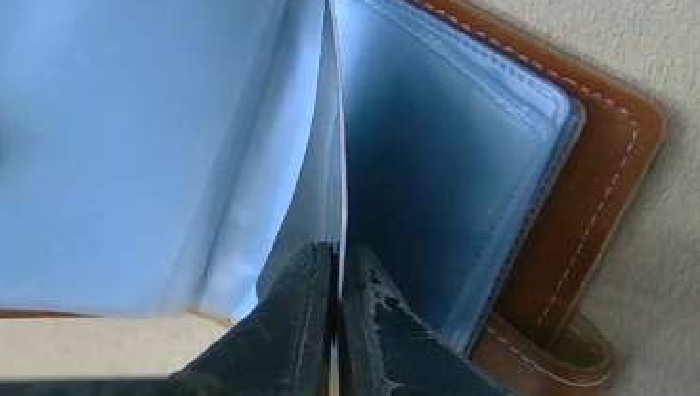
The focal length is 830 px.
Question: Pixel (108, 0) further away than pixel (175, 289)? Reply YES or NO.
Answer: NO.

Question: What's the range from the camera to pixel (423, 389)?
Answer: 8.3 cm.

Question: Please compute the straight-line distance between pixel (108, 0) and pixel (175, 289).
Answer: 6.7 cm.

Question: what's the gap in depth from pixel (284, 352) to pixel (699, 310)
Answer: 5.0 cm.

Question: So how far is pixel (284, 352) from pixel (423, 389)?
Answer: 1.7 cm.

